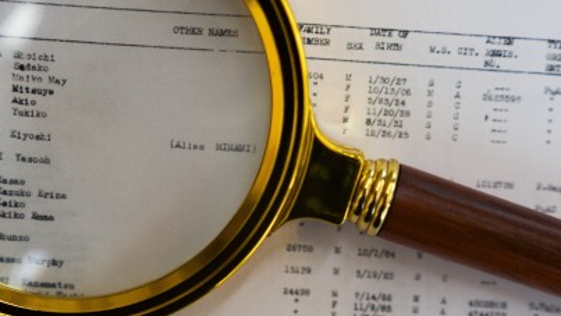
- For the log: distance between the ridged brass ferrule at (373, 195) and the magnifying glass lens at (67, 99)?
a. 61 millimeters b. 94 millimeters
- a
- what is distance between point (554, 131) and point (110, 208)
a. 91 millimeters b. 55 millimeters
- a
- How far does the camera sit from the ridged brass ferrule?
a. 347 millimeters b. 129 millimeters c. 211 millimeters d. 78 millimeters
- c
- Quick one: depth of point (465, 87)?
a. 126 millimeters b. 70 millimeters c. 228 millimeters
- c
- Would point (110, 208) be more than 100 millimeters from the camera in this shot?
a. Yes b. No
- a
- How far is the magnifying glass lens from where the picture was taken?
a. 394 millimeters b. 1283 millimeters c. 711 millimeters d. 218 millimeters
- d
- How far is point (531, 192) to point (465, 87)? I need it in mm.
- 25 millimeters
